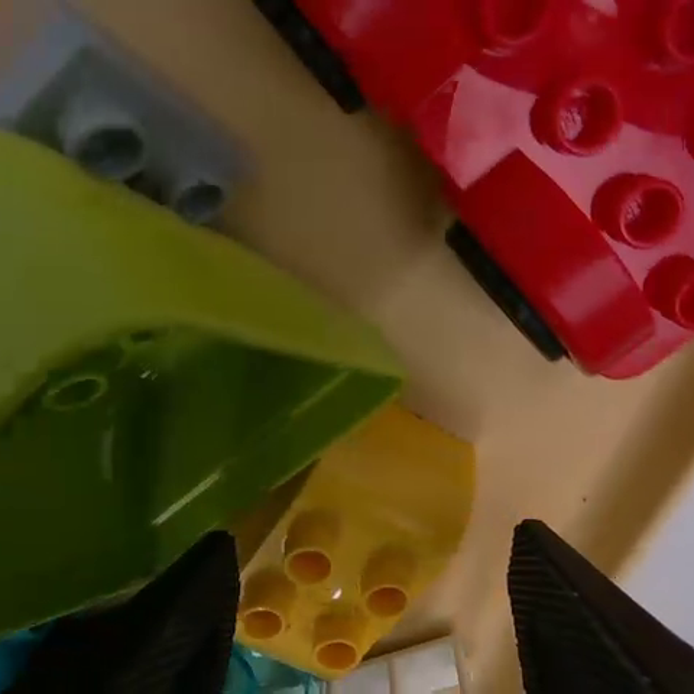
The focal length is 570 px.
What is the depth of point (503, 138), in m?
0.073
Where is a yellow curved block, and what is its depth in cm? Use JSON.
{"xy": [404, 477], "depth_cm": 10.0}
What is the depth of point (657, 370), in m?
0.114
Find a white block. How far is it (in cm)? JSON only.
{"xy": [409, 671], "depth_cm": 14.1}
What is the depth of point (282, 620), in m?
0.103
